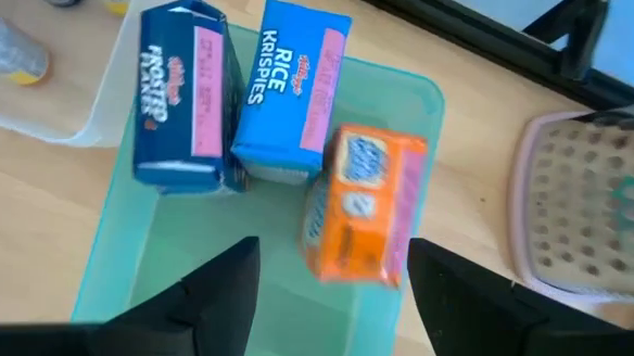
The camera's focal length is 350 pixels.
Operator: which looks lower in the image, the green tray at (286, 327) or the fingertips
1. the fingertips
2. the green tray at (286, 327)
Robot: 2
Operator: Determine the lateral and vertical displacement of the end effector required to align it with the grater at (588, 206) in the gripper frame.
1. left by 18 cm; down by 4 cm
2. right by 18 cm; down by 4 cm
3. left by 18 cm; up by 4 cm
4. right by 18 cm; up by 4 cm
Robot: 2
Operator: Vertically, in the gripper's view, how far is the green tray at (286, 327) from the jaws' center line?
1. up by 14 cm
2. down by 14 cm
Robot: 2
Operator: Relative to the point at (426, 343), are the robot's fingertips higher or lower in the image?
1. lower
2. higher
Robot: 2
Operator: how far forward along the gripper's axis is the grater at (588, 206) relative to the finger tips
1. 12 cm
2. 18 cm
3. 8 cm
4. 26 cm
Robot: 1
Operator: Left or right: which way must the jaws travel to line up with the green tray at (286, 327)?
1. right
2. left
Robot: 2
